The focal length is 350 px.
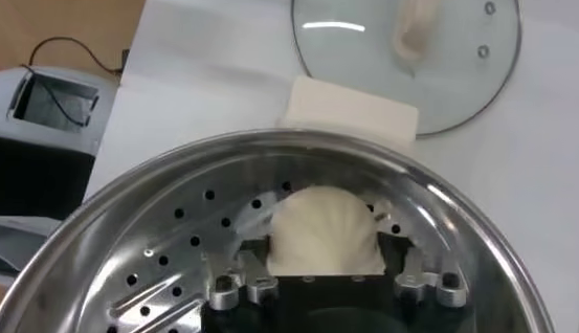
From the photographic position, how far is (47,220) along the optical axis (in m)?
0.883

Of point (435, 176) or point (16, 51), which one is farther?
point (16, 51)

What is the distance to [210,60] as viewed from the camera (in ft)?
1.340

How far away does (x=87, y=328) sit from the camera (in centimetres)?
23.4

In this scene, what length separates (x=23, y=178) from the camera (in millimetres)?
759

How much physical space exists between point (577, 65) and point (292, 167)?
415 millimetres

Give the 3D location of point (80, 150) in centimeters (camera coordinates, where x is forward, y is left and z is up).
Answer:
(88.3, 51.9, 4.0)

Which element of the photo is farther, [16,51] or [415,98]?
[16,51]

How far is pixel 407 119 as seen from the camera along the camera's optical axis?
0.202 m

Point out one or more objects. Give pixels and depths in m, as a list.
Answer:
- baozi (320, 229): 0.225 m

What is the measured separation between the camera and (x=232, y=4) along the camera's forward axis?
1.352ft

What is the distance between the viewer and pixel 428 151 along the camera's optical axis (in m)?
0.398

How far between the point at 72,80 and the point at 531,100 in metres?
1.009

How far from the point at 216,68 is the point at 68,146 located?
665mm

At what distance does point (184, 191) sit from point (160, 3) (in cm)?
28.2

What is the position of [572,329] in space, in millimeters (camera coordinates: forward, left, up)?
(386, -334, -192)

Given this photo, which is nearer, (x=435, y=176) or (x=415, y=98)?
(x=435, y=176)

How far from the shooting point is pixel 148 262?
9.58 inches
